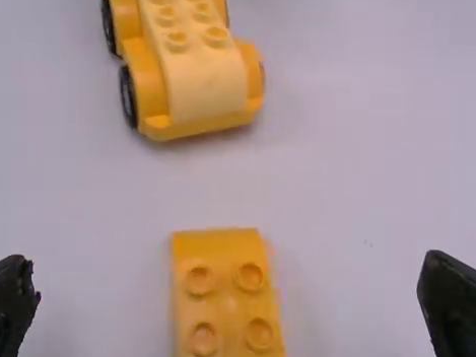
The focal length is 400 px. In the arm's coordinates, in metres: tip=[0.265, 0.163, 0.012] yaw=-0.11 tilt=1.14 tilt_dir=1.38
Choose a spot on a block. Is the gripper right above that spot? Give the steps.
Block: at (227, 311)
Spot straight below the gripper: (207, 313)
Offset right in the picture ≈ 0.006 m
Offset up in the picture ≈ 0.001 m
Picture right, in the arm's axes = (cos(yaw), sin(yaw)) = (cos(-0.11), sin(-0.11)) = (0.994, -0.110)
Picture up, in the arm's axes = (-sin(yaw), cos(yaw)) = (0.110, 0.994)
Move = offset right · picture right + offset up · picture up = 0.006 · (0.994, -0.110) + 0.001 · (0.110, 0.994) = (0.006, 0.000) m
New position = tip + move = (0.265, 0.163) + (0.006, 0.000) = (0.271, 0.163) m
Length of the move = √(0.006² + 0.000²) = 0.006 m
Lined up (within 0.02 m)? 0.006 < 0.02, so yes
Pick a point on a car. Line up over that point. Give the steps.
Car: at (195, 75)
Spot straight below the gripper: (207, 313)
Offset right in the picture ≈ -0.009 m
Offset up in the picture ≈ 0.085 m
Picture right, in the arm's axes = (cos(yaw), sin(yaw)) = (cos(-0.11), sin(-0.11)) = (0.994, -0.110)
Picture up, in the arm's axes = (-sin(yaw), cos(yaw)) = (0.110, 0.994)
Move = offset right · picture right + offset up · picture up = -0.009 · (0.994, -0.110) + 0.085 · (0.110, 0.994) = (0.000, 0.085) m
New position = tip + move = (0.265, 0.163) + (0.000, 0.085) = (0.265, 0.248) m
Length of the move = √(0.000² + 0.085²) = 0.085 m
Lined up before the move (within 0.02 m)? 0.085 ≥ 0.02, so no
